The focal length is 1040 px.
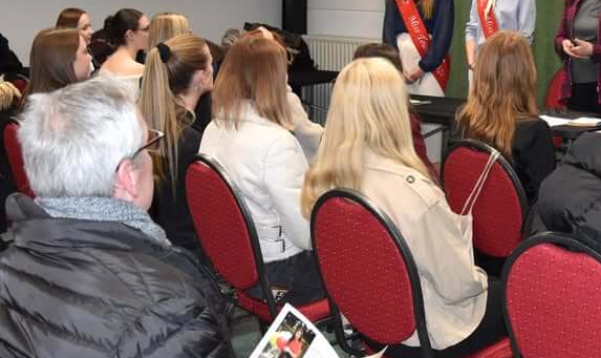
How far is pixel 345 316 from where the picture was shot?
8.70 ft

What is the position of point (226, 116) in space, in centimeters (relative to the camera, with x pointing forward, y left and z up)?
(320, 22, 19)

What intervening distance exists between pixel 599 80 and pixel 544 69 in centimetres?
147

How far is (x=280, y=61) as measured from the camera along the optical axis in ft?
10.5

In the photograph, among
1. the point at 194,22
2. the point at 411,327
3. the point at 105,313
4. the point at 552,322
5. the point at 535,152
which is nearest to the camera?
the point at 105,313

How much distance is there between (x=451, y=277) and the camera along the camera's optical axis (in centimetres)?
247

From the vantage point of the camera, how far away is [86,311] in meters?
1.42

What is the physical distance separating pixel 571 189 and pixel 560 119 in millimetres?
2752

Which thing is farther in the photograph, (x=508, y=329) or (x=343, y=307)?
(x=343, y=307)

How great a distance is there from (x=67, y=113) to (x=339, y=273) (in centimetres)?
112

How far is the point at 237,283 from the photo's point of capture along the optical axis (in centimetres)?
312

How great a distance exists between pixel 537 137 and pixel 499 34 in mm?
386

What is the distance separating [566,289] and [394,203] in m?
0.65

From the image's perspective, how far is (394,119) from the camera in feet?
8.65

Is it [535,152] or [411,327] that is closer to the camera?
[411,327]

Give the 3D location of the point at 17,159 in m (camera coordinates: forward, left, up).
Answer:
(4.39, 1.16, 0.08)

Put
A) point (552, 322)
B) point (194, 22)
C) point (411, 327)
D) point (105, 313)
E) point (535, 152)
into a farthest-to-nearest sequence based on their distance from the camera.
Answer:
point (194, 22), point (535, 152), point (411, 327), point (552, 322), point (105, 313)

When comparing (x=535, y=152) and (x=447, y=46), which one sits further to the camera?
(x=447, y=46)

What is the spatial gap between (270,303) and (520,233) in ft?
2.84

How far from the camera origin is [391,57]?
14.3ft

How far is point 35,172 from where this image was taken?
1610mm

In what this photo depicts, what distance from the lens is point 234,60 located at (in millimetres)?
3221

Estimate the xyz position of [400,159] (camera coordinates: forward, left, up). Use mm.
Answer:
(2622, -253, 50)
